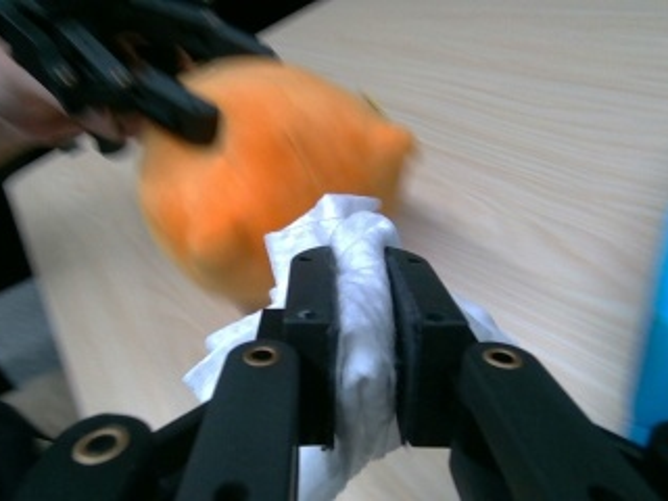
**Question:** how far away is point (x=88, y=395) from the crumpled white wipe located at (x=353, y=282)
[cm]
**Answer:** 22.8

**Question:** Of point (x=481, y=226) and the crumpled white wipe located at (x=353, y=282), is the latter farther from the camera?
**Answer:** no

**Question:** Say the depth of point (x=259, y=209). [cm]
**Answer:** 18.0

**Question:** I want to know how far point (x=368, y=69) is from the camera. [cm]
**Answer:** 46.5

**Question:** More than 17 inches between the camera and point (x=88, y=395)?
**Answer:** no

